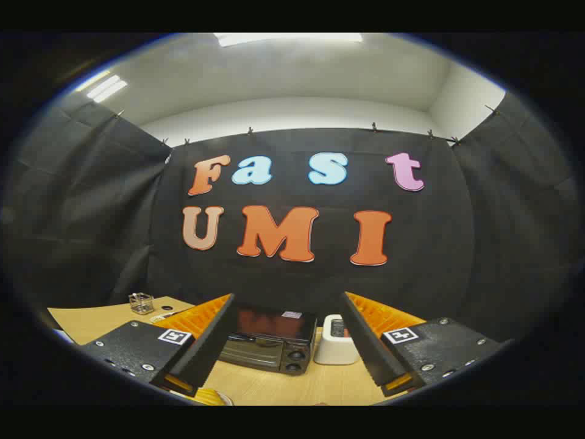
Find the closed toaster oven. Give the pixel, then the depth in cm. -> (269, 341), 35.9 centimetres
